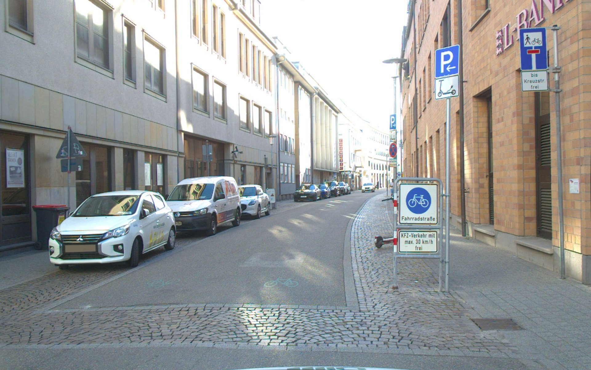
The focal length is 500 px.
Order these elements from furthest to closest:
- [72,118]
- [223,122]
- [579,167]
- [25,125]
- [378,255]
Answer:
[223,122], [72,118], [25,125], [378,255], [579,167]

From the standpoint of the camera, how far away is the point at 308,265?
9.35 meters

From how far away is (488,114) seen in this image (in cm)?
1284

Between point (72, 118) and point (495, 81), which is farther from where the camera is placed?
point (72, 118)

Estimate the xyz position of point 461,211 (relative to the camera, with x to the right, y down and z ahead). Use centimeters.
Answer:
(515, 89, 1586)

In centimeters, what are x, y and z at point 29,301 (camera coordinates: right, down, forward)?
(-402, 169, 737)

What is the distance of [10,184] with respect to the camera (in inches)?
458

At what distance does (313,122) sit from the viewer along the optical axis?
58.9 meters

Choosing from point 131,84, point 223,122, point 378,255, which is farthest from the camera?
point 223,122

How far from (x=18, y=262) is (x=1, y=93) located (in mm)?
3642

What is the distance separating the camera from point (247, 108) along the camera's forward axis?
34.6 meters

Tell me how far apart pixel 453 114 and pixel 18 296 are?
13.6m

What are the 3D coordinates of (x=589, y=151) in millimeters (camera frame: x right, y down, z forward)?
(4239, -426, 7280)

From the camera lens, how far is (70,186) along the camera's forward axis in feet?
43.3

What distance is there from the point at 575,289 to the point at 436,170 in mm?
15325

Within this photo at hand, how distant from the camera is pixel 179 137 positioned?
22877 millimetres

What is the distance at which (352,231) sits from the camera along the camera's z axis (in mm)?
15644

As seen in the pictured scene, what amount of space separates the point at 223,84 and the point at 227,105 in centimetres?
116

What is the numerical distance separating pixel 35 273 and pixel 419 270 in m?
7.36

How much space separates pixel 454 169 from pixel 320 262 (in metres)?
8.51

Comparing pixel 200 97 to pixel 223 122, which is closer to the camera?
pixel 200 97

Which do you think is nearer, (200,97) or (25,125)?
(25,125)

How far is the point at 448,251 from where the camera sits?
1117 centimetres
